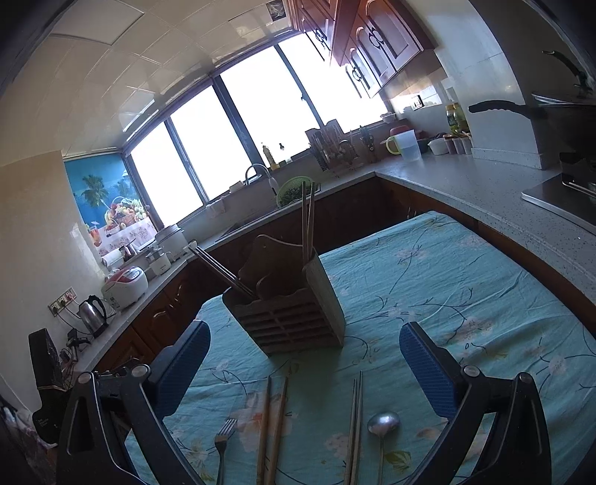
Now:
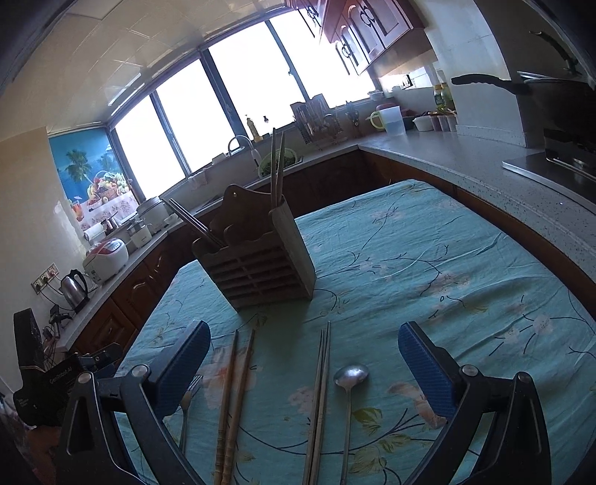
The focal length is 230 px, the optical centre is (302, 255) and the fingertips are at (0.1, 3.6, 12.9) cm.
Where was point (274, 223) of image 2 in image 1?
[307, 280]
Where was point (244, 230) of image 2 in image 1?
[276, 284]
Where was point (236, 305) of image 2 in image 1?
[267, 351]
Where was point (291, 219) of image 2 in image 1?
[321, 271]
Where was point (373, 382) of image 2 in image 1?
[403, 428]
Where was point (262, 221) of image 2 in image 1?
[295, 277]
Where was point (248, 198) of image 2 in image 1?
[278, 250]
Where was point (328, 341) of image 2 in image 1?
[361, 389]
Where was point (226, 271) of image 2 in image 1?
[258, 322]
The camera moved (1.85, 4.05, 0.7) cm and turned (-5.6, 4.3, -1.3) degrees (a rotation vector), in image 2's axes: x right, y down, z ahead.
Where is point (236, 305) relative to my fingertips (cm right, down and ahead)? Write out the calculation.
Match in image 1: (267, 351)
Lens distortion: too large to triangulate
Depth ≈ 35.2 cm
Right of the camera ≈ -10.6 cm
Down from the camera ≈ 8.1 cm
Offset = (right, down, depth) - fingertips = (-10.6, 8.1, 35.2) - (0.1, 3.6, 12.9) = (-10.7, 4.5, 22.3) cm
If I closed now, would that point be between the fingertips? no
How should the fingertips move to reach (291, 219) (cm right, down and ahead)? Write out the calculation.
Match in image 1: (321, 271)
Lens distortion: small
Corrected for the turn = (321, 271) rotated by (5.6, -4.3, 1.3) degrees = (304, 249)
Parallax in y = 249 - 219 = 30 px
Pixels from centre = 249 - 255 = -6 px
Depth = (focal length * move down - pixels from centre * move ahead) / parallax = (230 * 4.05 - (-6) * 0.7) / 30 = (931.5 - (-4.2)) / 30 = 935.7 / 30 = 31.2 cm
Right of the camera = (x - centre x) * depth / focal length = (291 - 302) * 31.2 / 230 = -1.5 cm
Down from the camera = (y - centre y) * depth / focal length = (219 - 255) * 31.2 / 230 = -4.9 cm
Offset = (right, down, depth) - fingertips = (-1.5, -4.9, 31.2) - (0.1, 3.6, 12.9) = (-1.6, -8.5, 18.3) cm
If I closed now, would that point be between the fingertips? no
